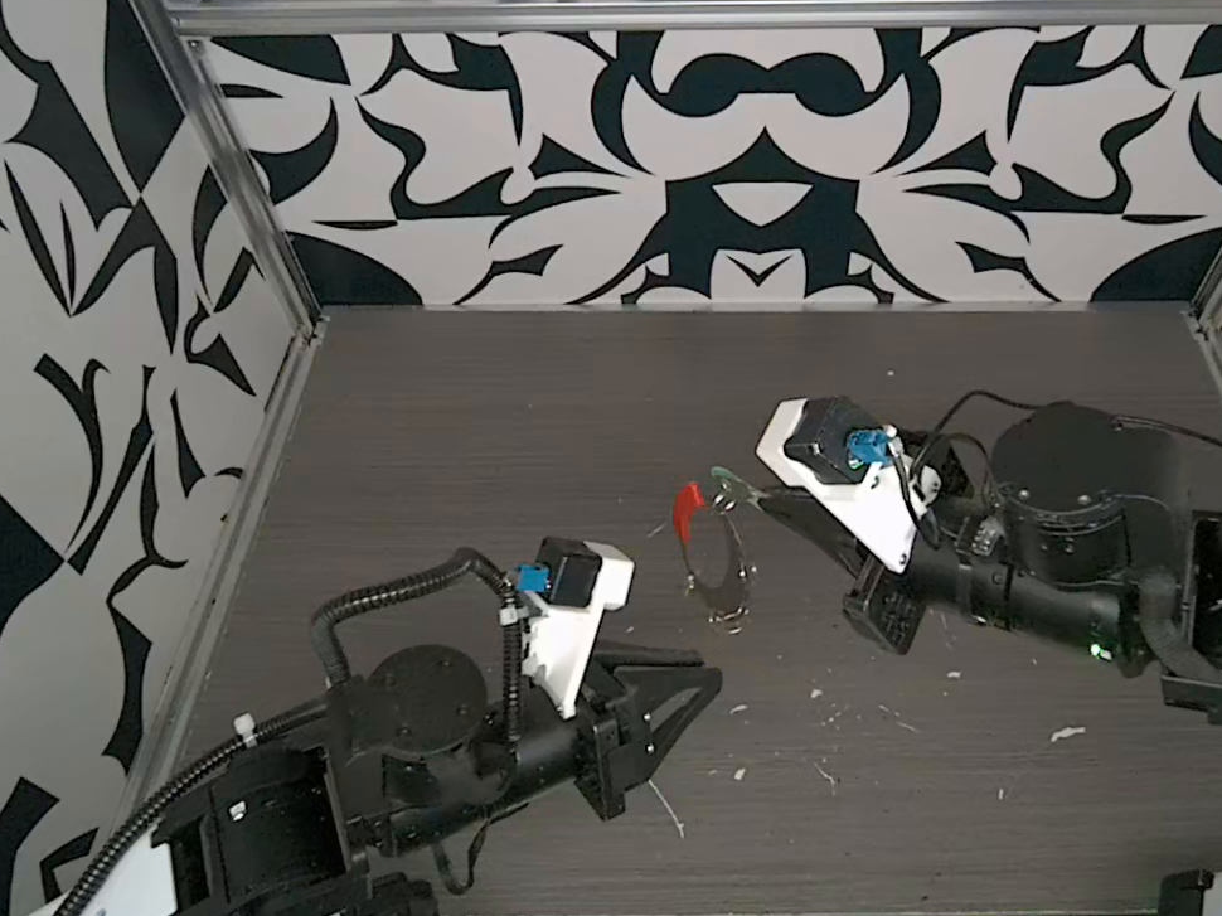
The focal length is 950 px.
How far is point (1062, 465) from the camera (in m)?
0.366
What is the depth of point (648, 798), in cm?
85.0
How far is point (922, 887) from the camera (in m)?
0.801
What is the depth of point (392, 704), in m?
0.439
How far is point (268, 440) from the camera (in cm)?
116.5
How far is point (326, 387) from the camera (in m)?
1.202
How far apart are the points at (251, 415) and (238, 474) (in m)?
0.087
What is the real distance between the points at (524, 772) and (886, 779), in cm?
44.9
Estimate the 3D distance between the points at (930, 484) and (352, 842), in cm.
33.1
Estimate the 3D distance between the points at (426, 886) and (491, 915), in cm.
12.3
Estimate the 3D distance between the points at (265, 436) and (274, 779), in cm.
79.2
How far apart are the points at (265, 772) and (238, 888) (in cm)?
5.3
